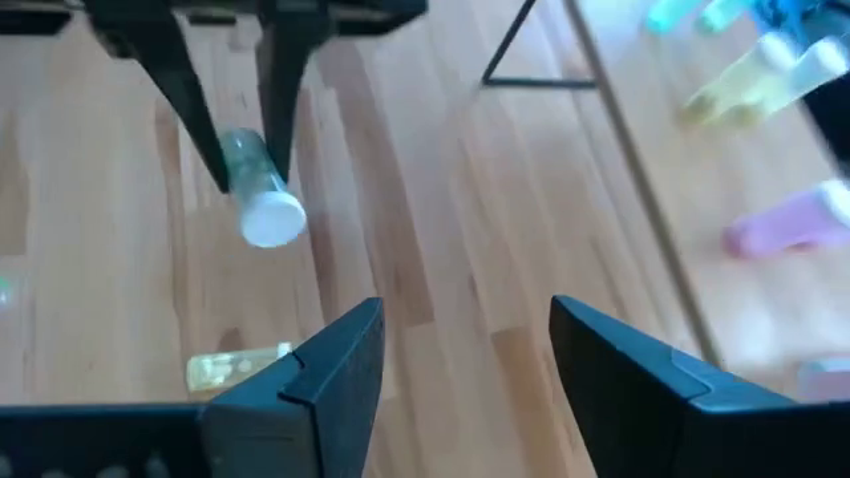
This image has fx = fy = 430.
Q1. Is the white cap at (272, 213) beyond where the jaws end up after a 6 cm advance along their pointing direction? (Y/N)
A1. Y.

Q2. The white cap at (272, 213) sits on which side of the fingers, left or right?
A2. left

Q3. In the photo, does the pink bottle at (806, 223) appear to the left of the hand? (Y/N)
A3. N.

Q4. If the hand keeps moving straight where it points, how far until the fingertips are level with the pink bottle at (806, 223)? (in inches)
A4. 5.0

